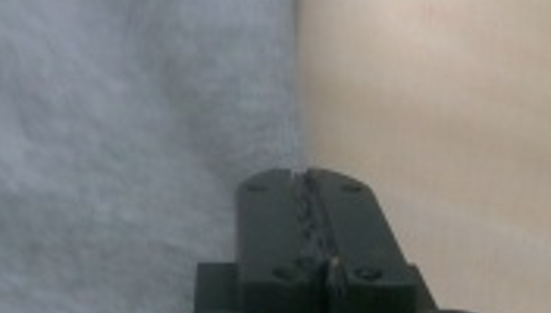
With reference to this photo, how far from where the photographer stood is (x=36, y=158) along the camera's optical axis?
0.177 metres

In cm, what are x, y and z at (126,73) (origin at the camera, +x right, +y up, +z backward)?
(-4.1, 2.3, -18.6)

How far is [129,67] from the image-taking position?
0.186 meters

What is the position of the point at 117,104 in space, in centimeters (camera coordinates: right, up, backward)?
(-4.3, 1.4, -18.2)

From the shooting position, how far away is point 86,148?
0.178m

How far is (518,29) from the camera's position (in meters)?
0.185

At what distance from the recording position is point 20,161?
0.177 meters

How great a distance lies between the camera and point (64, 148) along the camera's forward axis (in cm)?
17.8

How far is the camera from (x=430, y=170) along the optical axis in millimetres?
169

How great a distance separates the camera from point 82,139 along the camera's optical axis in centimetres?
17.9

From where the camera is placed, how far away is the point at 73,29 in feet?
0.633
